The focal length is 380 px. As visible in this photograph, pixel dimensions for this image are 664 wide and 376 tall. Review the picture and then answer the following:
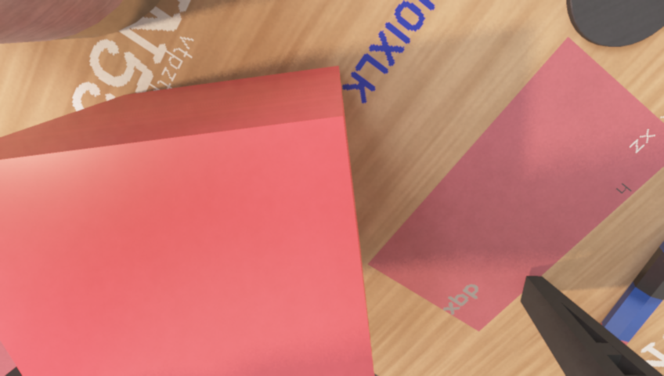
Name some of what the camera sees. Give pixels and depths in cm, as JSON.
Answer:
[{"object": "cube", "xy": [186, 235], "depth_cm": 4.7}]

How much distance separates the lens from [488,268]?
110mm

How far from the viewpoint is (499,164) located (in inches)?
3.84

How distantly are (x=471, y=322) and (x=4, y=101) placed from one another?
140 millimetres

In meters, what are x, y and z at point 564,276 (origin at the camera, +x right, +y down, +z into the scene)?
(0.068, 0.026, 0.111)

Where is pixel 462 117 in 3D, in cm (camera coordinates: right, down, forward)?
(3.2, -1.7, 9.3)

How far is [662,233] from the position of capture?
0.105 meters

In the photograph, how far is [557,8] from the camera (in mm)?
83

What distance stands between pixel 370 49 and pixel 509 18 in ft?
0.102

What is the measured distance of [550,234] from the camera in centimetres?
10.6

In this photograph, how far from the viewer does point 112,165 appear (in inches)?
1.70

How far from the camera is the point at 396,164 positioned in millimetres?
98

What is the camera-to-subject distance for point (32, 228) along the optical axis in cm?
4.6
